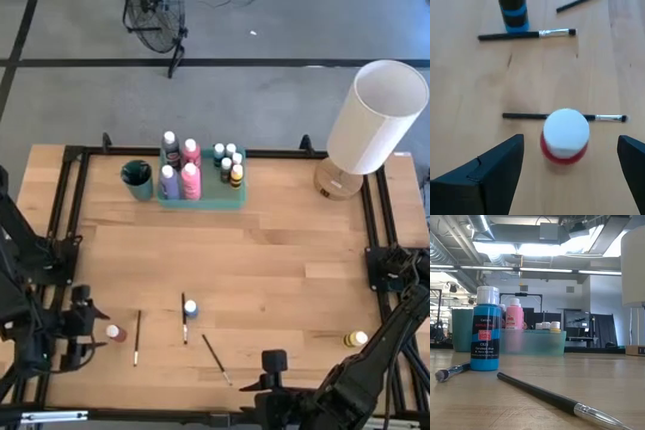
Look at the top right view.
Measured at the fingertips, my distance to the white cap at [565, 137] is 5 millimeters.
